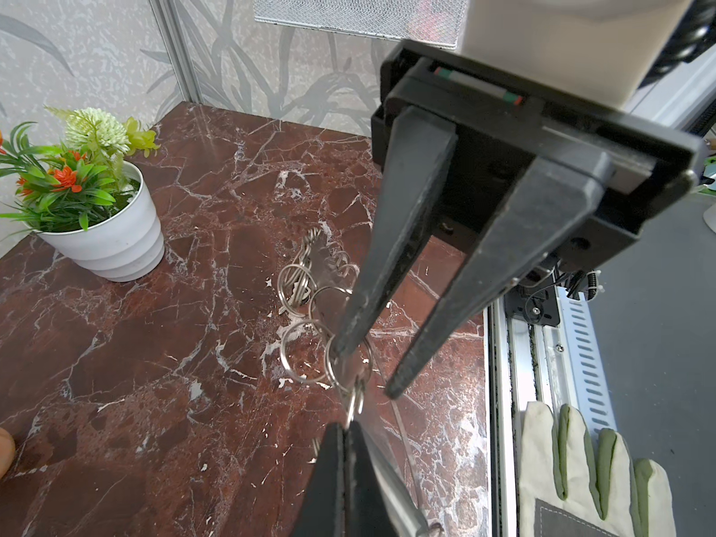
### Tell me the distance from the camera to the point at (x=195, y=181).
Approximately 21.6 inches

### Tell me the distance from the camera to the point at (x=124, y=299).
Approximately 15.9 inches

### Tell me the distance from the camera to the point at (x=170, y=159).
Approximately 22.9 inches

